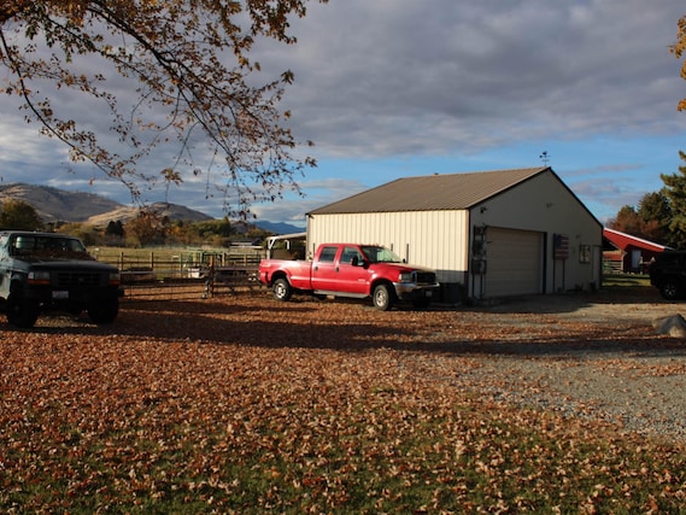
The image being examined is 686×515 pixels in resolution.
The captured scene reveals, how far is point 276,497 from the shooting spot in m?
4.24

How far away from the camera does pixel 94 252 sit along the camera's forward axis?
30.1 meters

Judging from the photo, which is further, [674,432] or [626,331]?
[626,331]

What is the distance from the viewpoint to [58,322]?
12820 millimetres

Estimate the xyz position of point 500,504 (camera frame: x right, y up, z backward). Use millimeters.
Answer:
(1040, -1628, -4144)

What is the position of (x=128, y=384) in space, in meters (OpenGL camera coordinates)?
(-2.53, -1.49, -7.38)

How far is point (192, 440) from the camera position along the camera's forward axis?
537 cm

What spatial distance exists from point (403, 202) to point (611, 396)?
15824 millimetres

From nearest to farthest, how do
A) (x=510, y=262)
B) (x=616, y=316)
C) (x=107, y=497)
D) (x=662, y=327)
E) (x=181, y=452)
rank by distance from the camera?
(x=107, y=497)
(x=181, y=452)
(x=662, y=327)
(x=616, y=316)
(x=510, y=262)

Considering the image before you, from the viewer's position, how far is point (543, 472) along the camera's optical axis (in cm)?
474

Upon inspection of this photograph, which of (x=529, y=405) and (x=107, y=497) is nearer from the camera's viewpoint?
(x=107, y=497)

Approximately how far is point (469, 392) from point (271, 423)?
2.62 m

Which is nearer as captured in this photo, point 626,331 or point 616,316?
point 626,331

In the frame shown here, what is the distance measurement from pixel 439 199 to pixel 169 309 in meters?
10.2

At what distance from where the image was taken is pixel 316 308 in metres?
17.3

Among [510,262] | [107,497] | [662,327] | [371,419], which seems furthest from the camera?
[510,262]

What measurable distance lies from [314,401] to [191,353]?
11.5 ft

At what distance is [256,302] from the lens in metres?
18.8

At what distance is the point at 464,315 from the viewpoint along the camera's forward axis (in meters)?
16.3

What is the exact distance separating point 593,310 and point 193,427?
15.2 meters

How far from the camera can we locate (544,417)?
628cm

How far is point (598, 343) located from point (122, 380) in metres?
8.49

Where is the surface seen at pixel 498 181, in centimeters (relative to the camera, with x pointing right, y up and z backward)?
(584, 285, -2363)
